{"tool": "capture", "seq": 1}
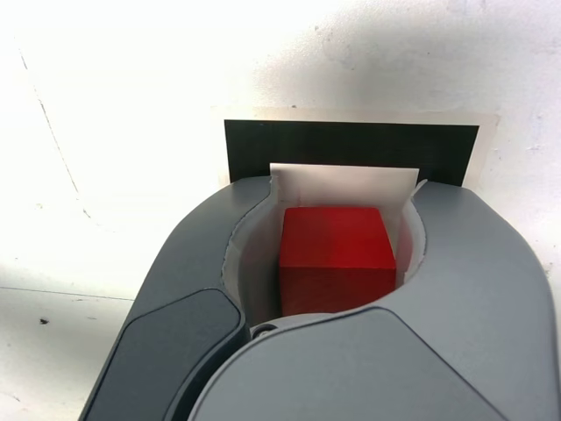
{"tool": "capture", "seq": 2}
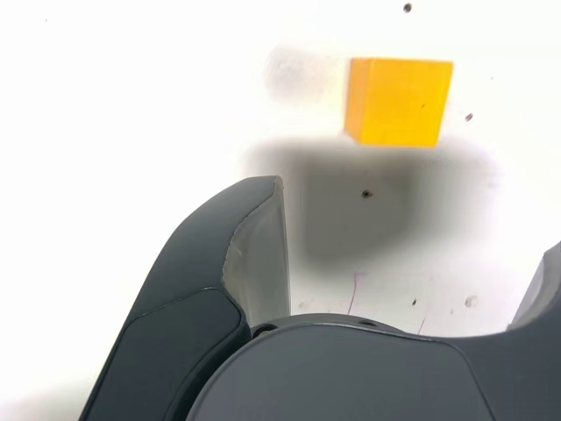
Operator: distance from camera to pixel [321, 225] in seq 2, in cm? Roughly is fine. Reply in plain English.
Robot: Estimated at 24 cm.
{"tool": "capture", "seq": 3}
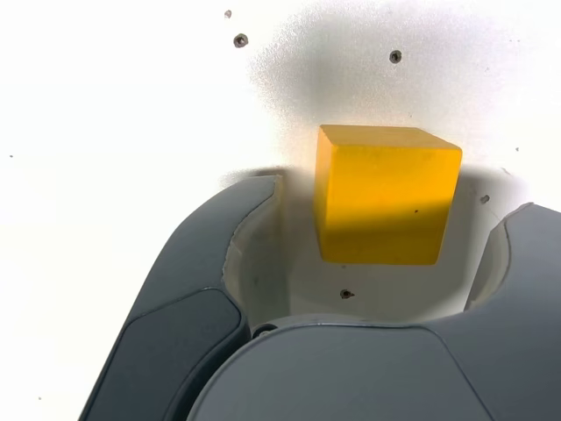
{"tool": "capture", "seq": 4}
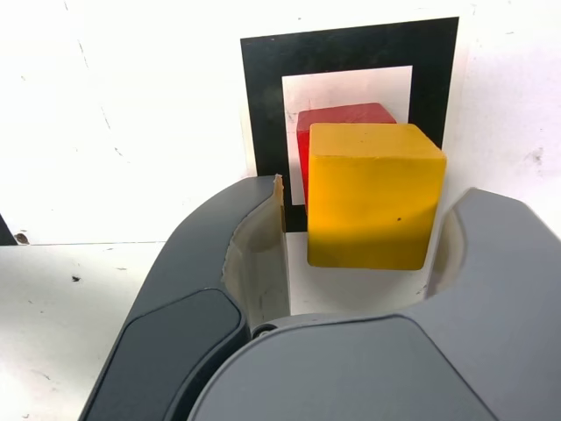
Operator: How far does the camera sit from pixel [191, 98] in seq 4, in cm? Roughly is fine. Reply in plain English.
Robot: Close to 17 cm.
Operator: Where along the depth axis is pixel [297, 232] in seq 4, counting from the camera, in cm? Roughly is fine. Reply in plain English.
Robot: Close to 21 cm.
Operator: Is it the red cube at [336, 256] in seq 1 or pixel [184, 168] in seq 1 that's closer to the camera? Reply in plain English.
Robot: Pretty sure it's the red cube at [336, 256] in seq 1.
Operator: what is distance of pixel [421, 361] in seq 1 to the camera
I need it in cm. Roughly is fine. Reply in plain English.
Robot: 6 cm.
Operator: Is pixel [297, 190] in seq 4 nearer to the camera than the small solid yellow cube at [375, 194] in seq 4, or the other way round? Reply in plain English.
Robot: Going with the small solid yellow cube at [375, 194] in seq 4.
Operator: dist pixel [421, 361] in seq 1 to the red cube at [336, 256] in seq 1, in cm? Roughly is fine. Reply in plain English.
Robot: That's roughly 6 cm.
